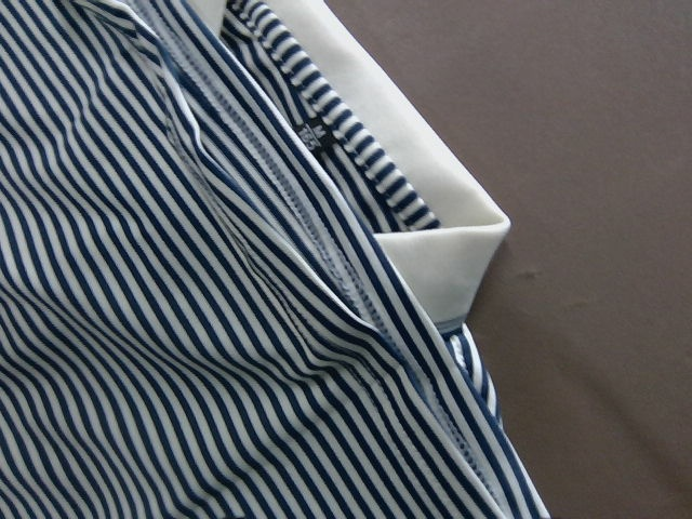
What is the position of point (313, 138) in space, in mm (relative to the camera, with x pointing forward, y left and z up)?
(190, 13, 45)

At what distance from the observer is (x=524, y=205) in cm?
18.7

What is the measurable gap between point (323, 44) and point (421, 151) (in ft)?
0.187

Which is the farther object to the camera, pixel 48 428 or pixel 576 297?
pixel 48 428

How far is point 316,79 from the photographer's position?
191 mm

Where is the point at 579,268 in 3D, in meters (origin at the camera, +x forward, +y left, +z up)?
(0.182, -0.084, -0.004)

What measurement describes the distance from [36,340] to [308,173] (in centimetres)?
12.9

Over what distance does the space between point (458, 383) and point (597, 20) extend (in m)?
0.147

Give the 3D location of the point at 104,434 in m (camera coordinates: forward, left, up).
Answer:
(0.196, 0.095, -0.069)

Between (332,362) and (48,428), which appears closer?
(332,362)

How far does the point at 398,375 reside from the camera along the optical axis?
0.177 metres

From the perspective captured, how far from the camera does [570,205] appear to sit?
18.5cm

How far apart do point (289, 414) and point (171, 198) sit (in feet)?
0.310

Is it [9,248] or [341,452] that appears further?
[9,248]

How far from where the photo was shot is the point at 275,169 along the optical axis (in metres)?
0.190

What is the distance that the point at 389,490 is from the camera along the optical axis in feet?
0.583

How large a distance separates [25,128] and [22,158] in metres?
0.013

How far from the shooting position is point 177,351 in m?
0.187

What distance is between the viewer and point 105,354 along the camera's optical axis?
0.198m

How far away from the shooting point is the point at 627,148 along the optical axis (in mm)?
184

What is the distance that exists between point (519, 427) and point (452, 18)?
0.158 metres
